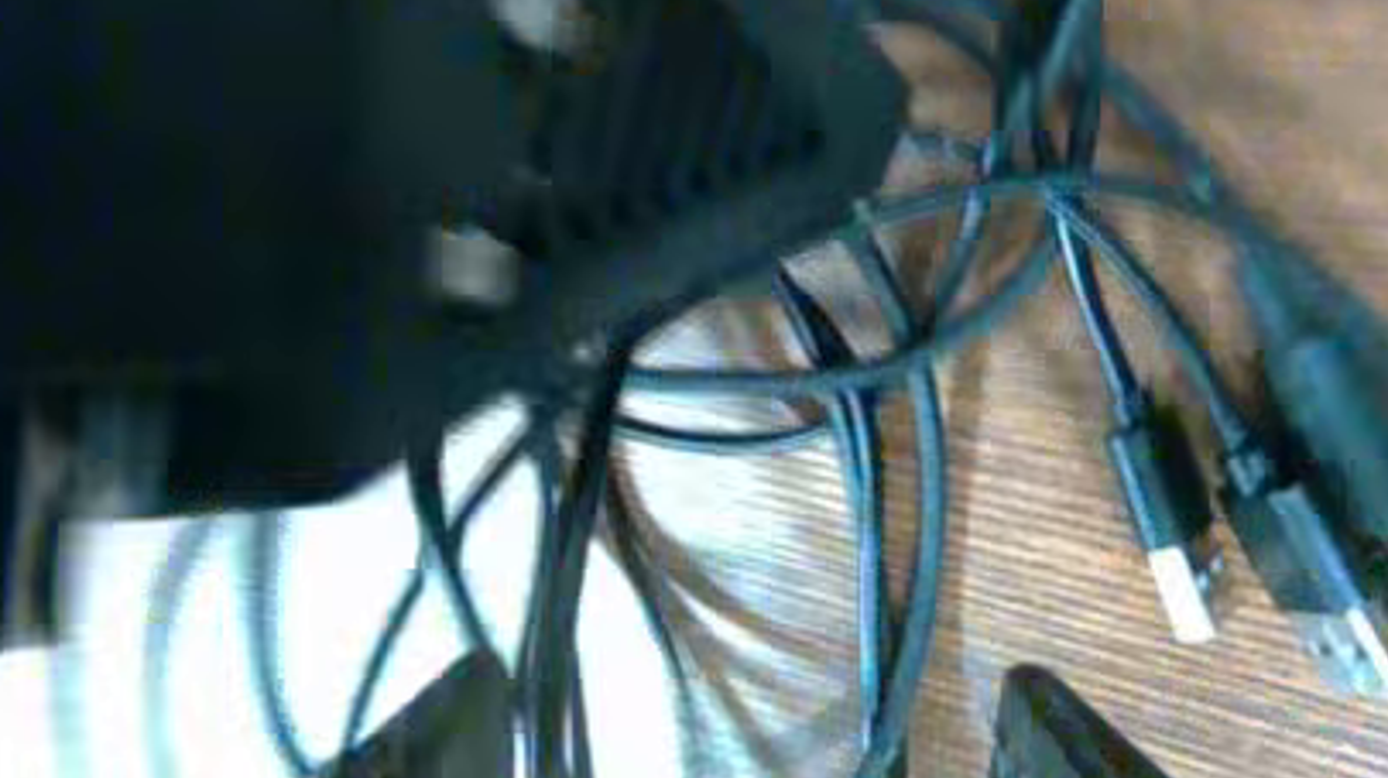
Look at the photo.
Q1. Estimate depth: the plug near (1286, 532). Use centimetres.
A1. 14.1 cm

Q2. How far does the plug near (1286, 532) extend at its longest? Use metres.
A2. 0.037 m

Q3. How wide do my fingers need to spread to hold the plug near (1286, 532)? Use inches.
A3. 0.5 in

